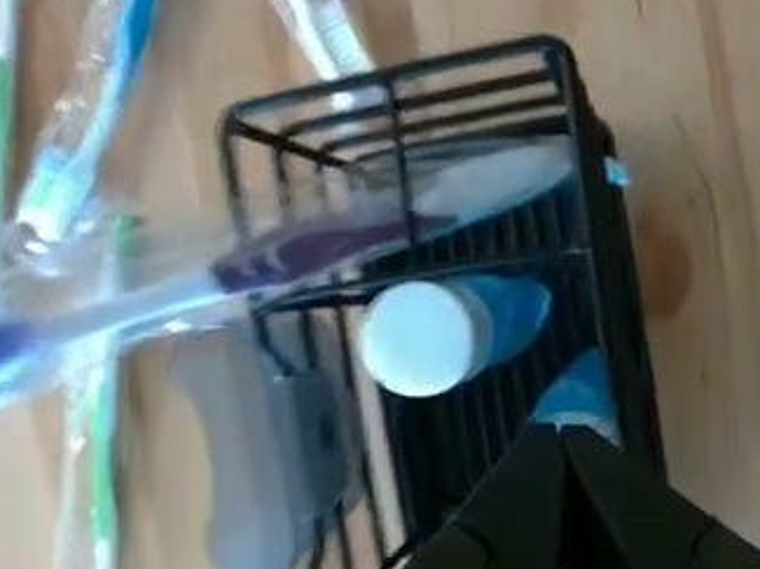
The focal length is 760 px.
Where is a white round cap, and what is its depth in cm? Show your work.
Pixel: (419, 336)
Edges: (361, 339), (478, 339)
Size in pixels = 478 - 361 = 117 px
Physical size ≈ 2.3 cm
Depth = focal length × physical size / size in pixels = 760 × 2.3 / 117 = 14.9 cm
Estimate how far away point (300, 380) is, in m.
0.166
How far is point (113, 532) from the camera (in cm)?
28.2
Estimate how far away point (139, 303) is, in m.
0.133
